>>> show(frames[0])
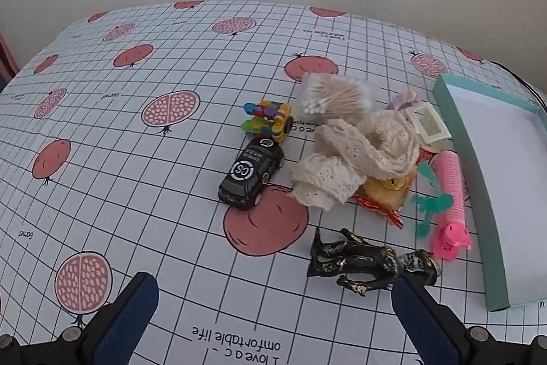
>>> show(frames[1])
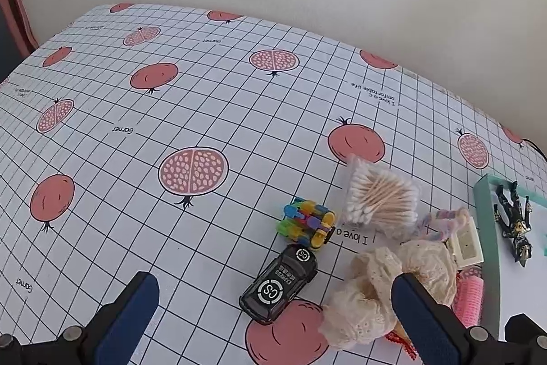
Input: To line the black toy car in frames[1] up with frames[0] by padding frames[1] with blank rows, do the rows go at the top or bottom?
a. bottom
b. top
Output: a
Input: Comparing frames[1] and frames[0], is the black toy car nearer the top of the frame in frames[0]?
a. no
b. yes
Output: b
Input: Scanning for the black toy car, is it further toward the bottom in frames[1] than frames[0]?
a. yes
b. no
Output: a
